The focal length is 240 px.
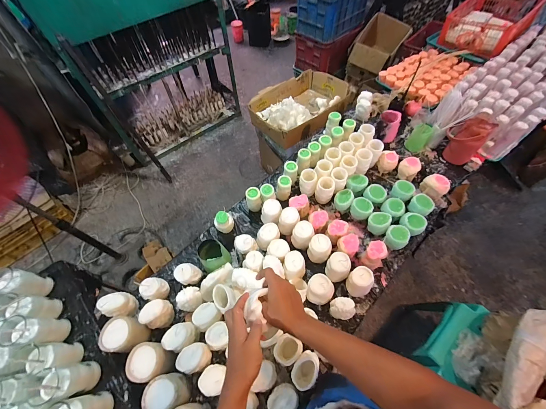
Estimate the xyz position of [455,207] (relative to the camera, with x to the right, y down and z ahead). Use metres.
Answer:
(1.178, 0.022, 1.568)

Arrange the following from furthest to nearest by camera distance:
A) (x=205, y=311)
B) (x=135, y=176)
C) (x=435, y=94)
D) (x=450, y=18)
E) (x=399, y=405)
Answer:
(x=135, y=176), (x=450, y=18), (x=435, y=94), (x=205, y=311), (x=399, y=405)

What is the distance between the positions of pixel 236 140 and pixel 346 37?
111.1 centimetres

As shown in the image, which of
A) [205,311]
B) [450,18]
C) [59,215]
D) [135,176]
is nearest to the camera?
[205,311]

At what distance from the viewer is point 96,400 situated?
559mm

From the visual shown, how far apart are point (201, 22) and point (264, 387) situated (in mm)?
1923

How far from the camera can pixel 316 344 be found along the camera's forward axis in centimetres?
45.1

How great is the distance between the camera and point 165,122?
6.379 feet

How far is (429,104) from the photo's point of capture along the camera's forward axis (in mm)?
1078

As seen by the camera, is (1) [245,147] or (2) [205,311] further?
(1) [245,147]

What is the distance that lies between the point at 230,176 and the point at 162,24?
0.990 meters

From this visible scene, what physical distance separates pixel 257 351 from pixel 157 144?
1.893m

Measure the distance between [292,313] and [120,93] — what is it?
1667 mm

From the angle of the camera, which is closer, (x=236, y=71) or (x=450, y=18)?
(x=450, y=18)

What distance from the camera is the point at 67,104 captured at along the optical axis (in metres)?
1.728

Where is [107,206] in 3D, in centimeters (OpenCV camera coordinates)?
(-115.4, 1.6, 169.8)

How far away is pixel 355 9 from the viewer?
1661 mm

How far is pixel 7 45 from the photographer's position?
1221mm

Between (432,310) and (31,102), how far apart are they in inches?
102.64

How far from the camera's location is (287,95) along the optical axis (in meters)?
1.370

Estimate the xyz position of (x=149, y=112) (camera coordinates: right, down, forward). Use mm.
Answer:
(-1016, -761, 2002)

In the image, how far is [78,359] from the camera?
2.052 feet

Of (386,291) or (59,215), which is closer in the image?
(386,291)
